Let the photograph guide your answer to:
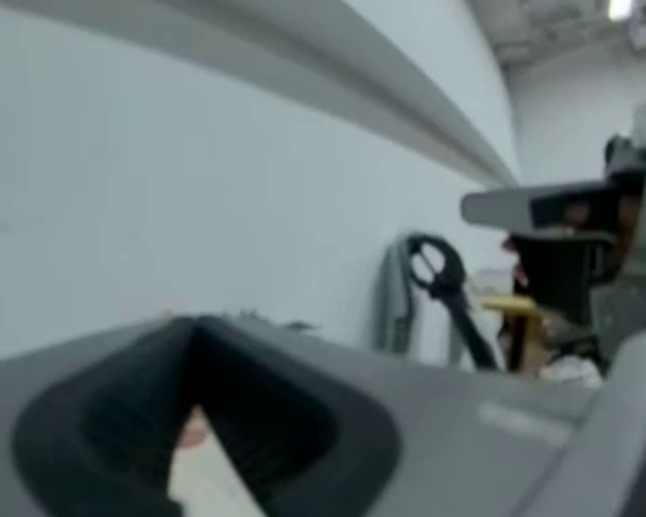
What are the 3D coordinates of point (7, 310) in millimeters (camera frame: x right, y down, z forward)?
(-331, 88, 250)

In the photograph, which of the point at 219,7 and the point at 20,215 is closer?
the point at 20,215

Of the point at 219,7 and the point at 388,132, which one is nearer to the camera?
the point at 219,7

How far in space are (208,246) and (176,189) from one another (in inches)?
4.07

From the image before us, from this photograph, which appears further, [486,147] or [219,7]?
[486,147]

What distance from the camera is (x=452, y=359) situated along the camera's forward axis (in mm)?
1651

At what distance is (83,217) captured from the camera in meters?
0.307

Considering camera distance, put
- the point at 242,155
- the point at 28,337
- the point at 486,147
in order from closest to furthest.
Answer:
the point at 28,337
the point at 242,155
the point at 486,147

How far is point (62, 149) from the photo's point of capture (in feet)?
0.884

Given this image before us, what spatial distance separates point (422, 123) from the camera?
1231 mm

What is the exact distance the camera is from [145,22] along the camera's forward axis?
1.058ft

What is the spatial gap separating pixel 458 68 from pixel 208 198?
1270mm

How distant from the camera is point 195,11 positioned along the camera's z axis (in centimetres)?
39.0

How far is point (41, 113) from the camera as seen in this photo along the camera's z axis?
239mm

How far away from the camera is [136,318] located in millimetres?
387

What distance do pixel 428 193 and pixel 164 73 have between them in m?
1.090

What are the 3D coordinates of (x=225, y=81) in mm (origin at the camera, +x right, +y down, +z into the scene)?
(-146, -290, 457)

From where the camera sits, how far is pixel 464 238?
68.91 inches

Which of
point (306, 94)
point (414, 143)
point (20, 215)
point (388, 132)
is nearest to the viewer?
point (20, 215)

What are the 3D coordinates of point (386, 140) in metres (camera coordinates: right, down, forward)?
(0.203, -0.334, 0.952)

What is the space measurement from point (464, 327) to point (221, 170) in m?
0.674

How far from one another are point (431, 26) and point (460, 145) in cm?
84.6

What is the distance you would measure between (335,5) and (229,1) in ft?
0.658
